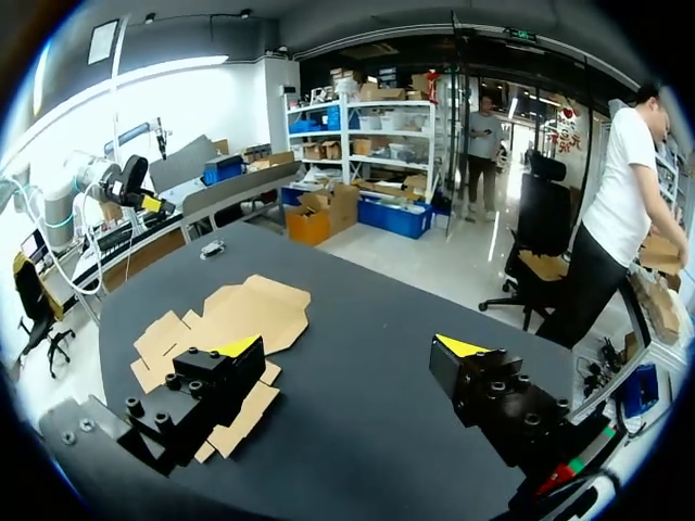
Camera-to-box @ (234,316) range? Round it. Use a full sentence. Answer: In camera coordinates, the box @ (234,316) has a depth of 0.4 metres.
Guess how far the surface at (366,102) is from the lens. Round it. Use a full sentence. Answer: In this image, the depth of the surface at (366,102) is roughly 2.2 metres.
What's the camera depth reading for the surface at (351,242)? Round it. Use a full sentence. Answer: From where the picture was taken, the surface at (351,242) is about 2.2 metres away.
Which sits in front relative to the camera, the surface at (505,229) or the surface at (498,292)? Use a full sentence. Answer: For the surface at (505,229) versus the surface at (498,292), closer to the camera is the surface at (498,292).
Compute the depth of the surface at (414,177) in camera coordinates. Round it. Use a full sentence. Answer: The distance from the camera to the surface at (414,177) is 2.5 metres.
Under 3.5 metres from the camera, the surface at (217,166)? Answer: Yes.
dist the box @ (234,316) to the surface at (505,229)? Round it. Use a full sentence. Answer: The distance from the box @ (234,316) to the surface at (505,229) is 3.0 metres.
